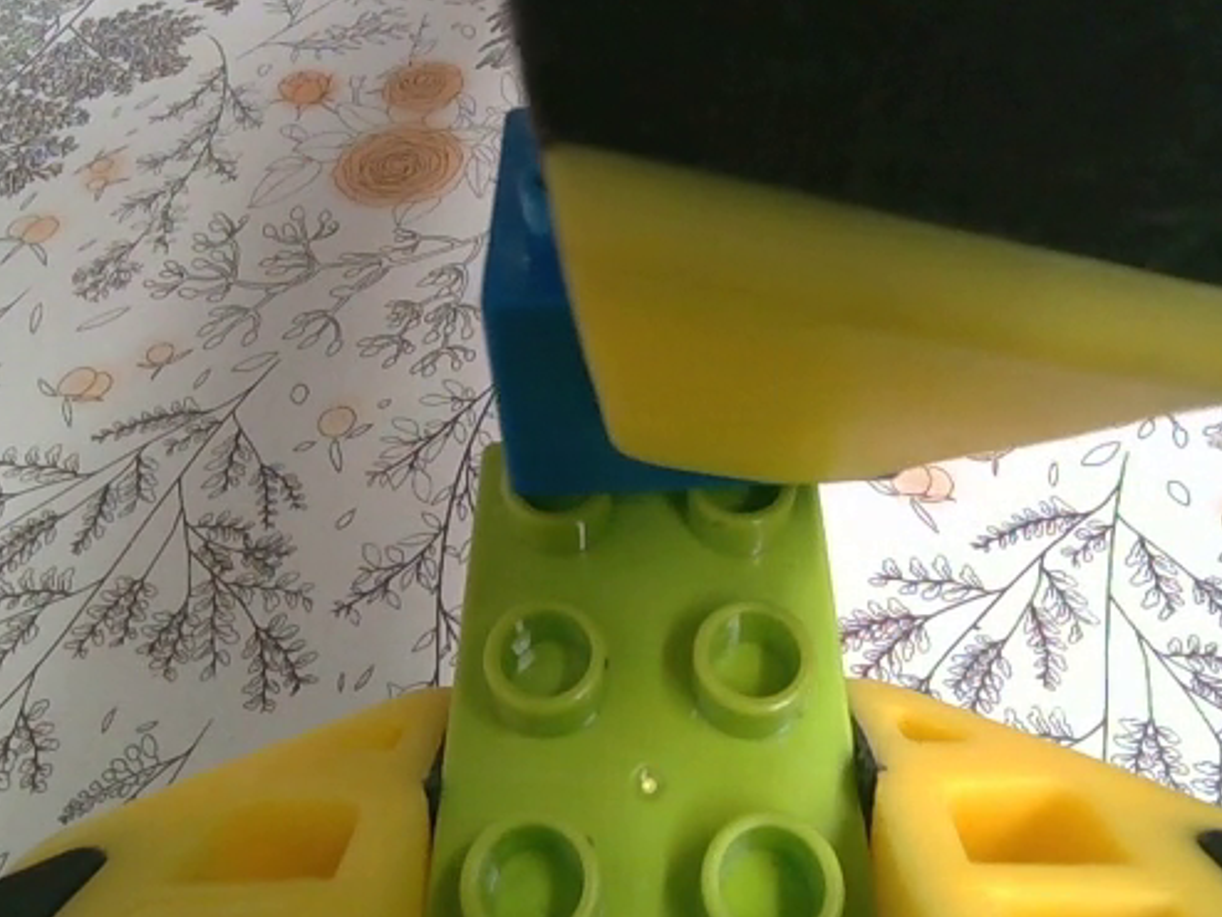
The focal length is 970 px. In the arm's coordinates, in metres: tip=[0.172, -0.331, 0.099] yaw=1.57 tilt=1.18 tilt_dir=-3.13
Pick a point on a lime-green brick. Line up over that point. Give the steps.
Lime-green brick: at (645, 705)
Going straight down, the gripper lands at: (646, 736)
Error right in the image ≈ 0.000 m
Error up in the image ≈ -0.005 m (as if seen from straight overhead; perspective puts the point's pixel above the landing spot)
Image right, in the arm's axes = (cos(yaw), sin(yaw)) = (cos(1.57), sin(1.57)) = (0.001, 1.000)
Image up, in the arm's axes = (-sin(yaw), cos(yaw)) = (-1.000, 0.001)
Move = error right * image right + error up * image up = 0.000 * (0.001, 1.000) + (-0.005) * (-1.000, 0.001) = (0.005, 0.000) m
Goal = tip + move = (0.172, -0.331) + (0.005, 0.000) = (0.177, -0.331) m
Distance to move = sqrt(0.005^2 + 0.000^2) = 0.005 m
Lined up already (within 0.02 m)? 0.005 < 0.02, so yes
